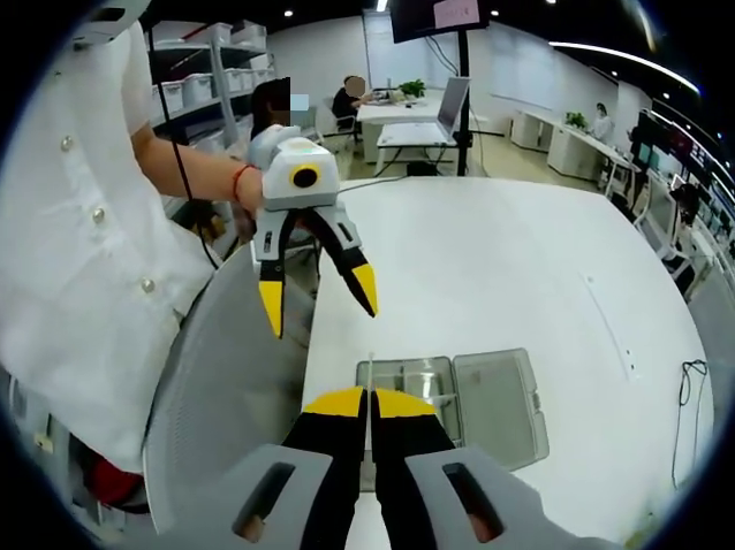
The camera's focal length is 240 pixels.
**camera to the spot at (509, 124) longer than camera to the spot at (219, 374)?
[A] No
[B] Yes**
[B] Yes

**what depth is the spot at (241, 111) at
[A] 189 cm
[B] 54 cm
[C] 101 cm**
[A] 189 cm

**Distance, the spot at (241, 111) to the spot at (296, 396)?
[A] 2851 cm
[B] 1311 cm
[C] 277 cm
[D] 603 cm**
[C] 277 cm

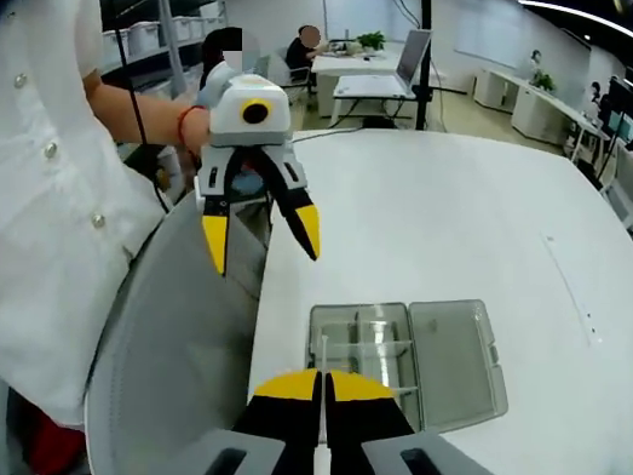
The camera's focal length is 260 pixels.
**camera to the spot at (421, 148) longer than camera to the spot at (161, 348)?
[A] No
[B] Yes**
[B] Yes

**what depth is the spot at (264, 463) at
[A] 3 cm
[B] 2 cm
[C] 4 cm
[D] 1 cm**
[C] 4 cm

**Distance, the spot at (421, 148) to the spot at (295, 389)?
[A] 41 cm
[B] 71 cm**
[B] 71 cm

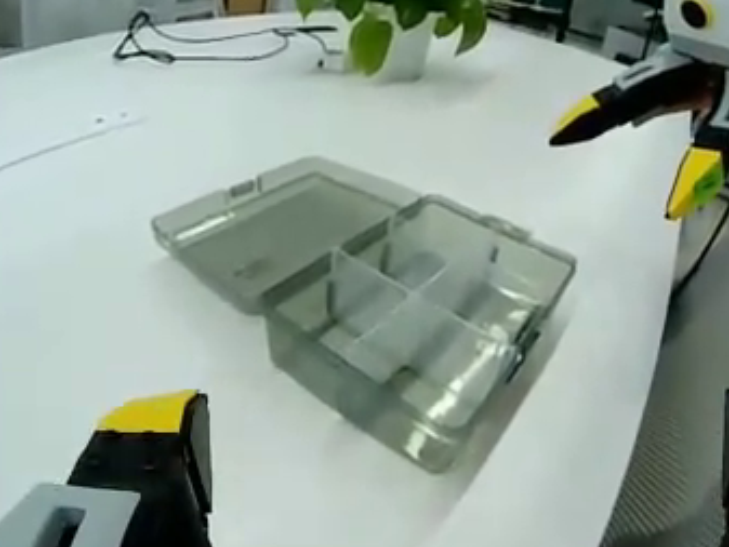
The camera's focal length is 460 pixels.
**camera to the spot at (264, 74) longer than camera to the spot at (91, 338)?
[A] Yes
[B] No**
[A] Yes

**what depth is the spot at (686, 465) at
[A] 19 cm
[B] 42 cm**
[A] 19 cm

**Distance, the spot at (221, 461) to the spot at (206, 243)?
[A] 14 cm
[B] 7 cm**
[A] 14 cm

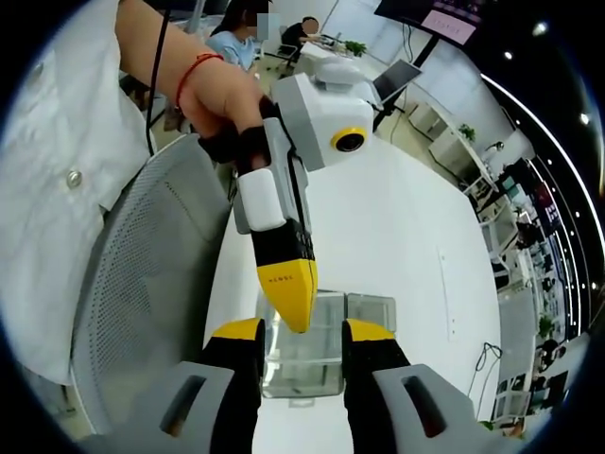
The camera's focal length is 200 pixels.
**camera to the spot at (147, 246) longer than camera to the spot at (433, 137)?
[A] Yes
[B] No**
[B] No

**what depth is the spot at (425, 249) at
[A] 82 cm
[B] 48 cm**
[B] 48 cm

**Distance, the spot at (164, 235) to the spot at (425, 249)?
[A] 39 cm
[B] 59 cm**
[B] 59 cm

